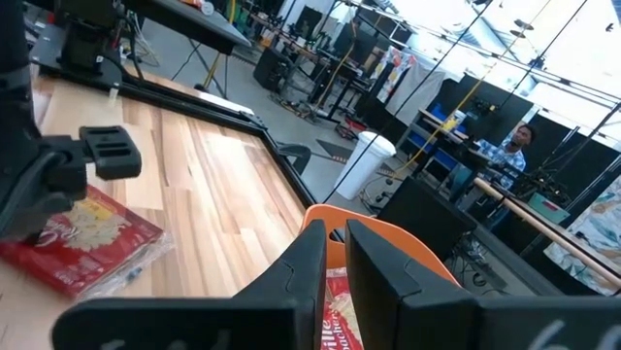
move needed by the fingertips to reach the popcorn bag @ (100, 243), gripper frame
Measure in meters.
0.207 m to the left; 0.107 m down; 0.158 m forward
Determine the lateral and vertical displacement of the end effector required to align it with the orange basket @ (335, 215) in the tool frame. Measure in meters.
0.019 m to the right; 0.106 m down
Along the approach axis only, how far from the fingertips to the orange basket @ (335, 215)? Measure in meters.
0.215 m
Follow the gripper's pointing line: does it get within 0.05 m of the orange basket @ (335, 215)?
no
